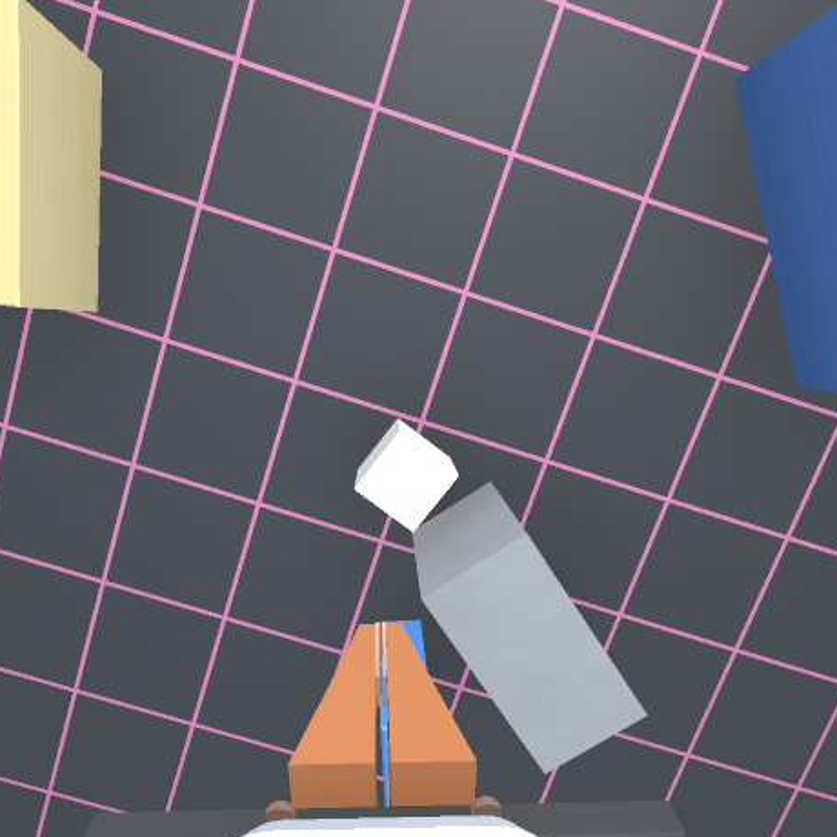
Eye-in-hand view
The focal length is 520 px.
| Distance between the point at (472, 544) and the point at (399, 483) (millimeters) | 29 |
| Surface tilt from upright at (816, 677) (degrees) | 90 |
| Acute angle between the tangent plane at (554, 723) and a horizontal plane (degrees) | 0 |
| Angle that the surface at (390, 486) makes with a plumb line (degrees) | 90 |
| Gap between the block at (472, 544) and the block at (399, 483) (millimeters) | 8 |
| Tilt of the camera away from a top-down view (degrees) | 10 |
